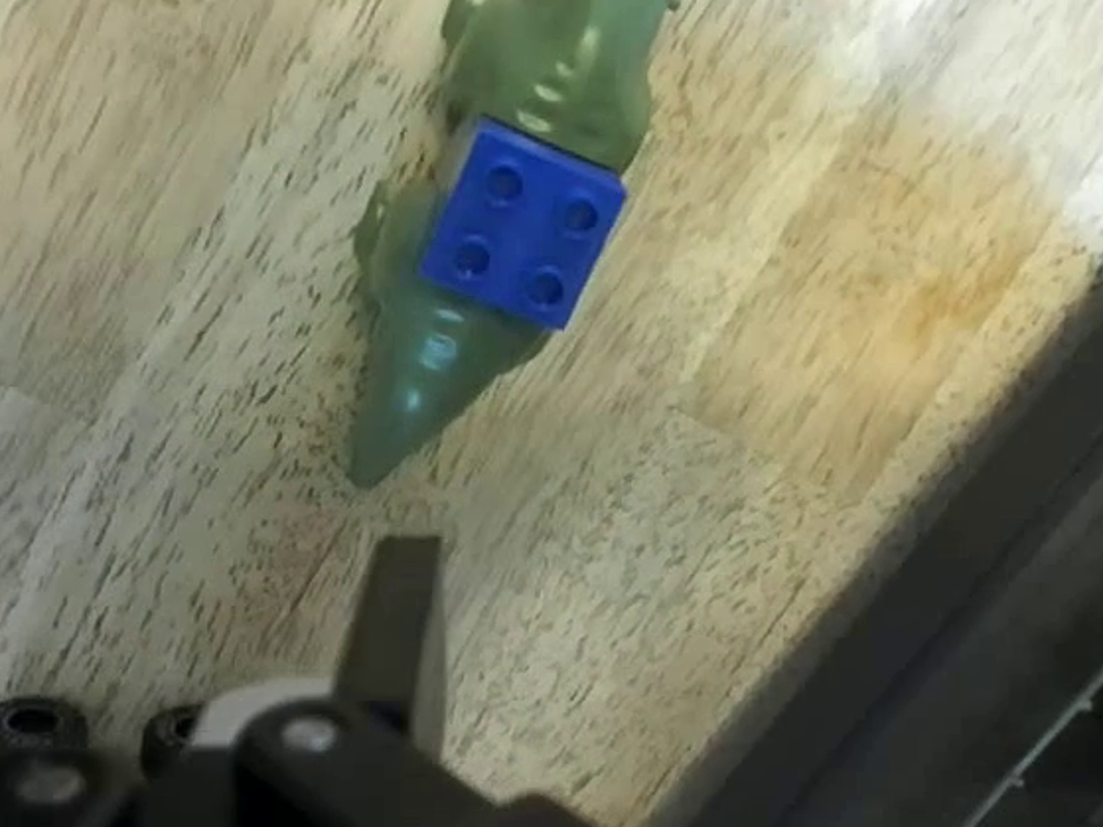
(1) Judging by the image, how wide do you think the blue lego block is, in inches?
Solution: 1.3 inches
